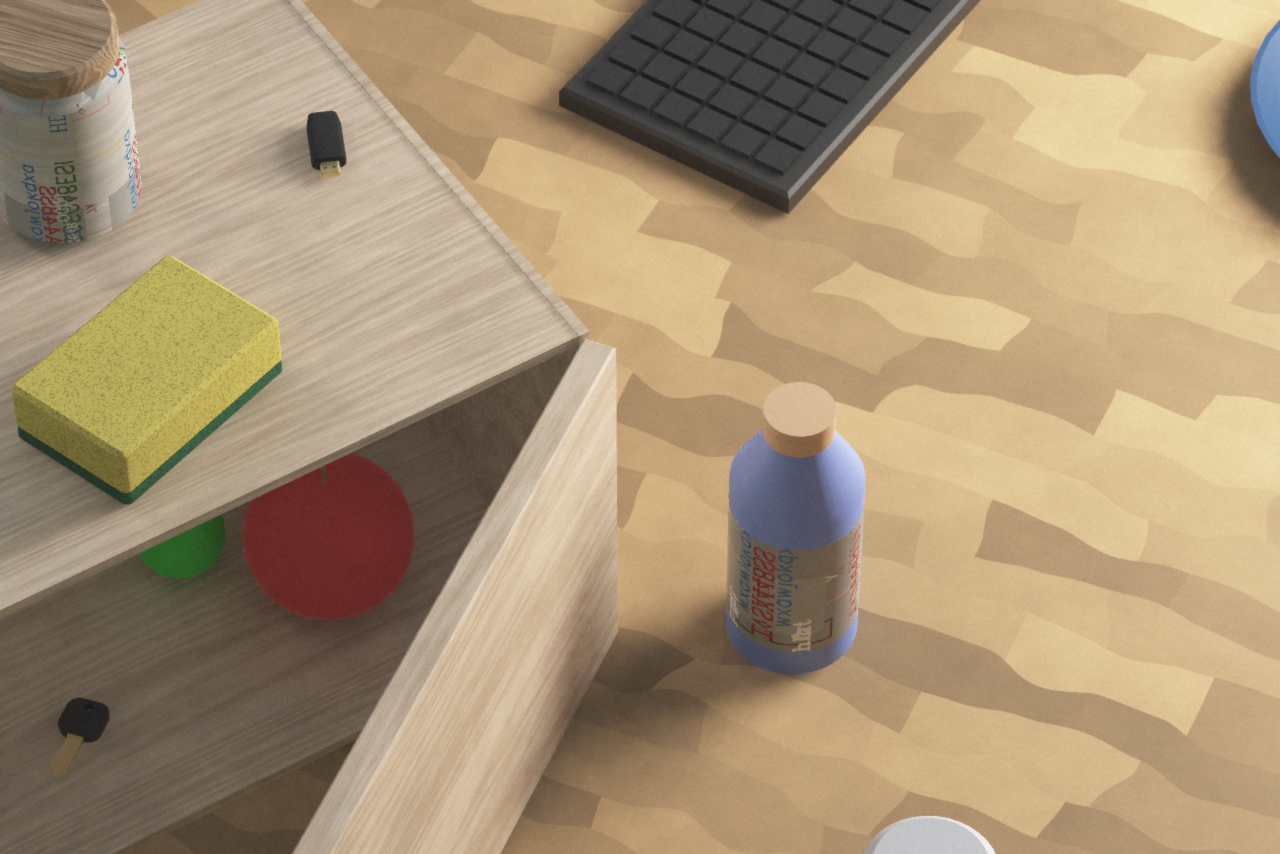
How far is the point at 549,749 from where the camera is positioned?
194.2 centimetres

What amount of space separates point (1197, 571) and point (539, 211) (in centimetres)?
36.4

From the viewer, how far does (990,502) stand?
2047mm

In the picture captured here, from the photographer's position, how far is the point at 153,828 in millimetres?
1922

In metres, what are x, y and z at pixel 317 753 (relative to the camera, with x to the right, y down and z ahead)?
(-0.136, 0.138, 1.950)

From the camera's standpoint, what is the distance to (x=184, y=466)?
5.957 feet

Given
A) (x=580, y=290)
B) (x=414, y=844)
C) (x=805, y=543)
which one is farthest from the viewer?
(x=580, y=290)

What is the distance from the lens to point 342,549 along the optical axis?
1948 mm

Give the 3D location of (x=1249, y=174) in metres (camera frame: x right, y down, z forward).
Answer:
(0.288, -0.119, 2.182)

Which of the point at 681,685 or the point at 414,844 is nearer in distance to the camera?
the point at 414,844

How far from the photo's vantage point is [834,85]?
2.198m

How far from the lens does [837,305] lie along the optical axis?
2126mm

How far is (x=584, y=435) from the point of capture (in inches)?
72.90

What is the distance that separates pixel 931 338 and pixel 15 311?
45.5 centimetres

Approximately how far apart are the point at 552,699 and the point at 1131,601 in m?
0.267

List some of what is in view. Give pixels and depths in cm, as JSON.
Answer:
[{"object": "key", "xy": [78, 730], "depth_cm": 195.1}, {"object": "plug", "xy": [326, 143], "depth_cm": 192.4}]

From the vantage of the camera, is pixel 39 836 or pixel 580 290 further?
pixel 580 290

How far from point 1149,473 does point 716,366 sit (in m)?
0.203
